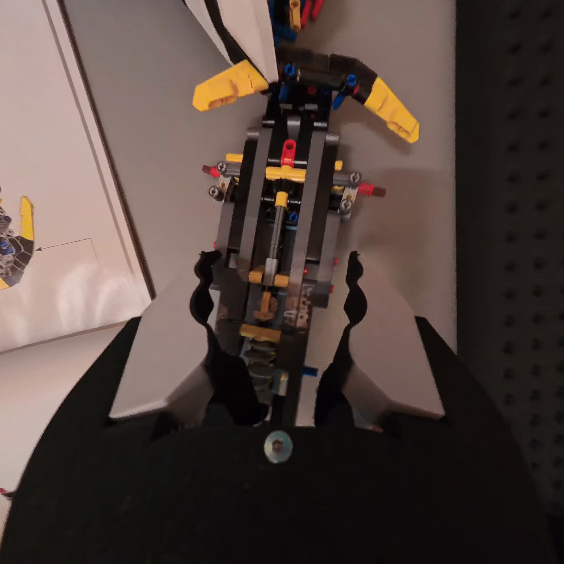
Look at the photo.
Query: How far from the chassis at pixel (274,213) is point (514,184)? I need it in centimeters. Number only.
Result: 17.9
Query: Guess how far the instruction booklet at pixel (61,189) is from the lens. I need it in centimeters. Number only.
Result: 15.5
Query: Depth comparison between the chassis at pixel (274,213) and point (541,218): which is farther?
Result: point (541,218)
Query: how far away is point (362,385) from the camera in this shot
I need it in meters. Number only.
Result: 0.067
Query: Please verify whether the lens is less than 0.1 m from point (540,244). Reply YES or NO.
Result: NO
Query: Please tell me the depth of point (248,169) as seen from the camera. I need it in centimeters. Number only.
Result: 13.7
